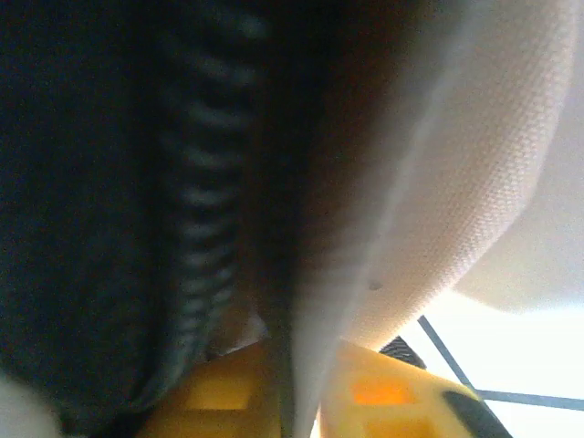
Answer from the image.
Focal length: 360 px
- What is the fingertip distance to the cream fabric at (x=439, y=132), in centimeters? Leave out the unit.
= 6.4
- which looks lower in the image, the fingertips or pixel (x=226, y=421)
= pixel (x=226, y=421)
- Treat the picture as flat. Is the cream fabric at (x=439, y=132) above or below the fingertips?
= above
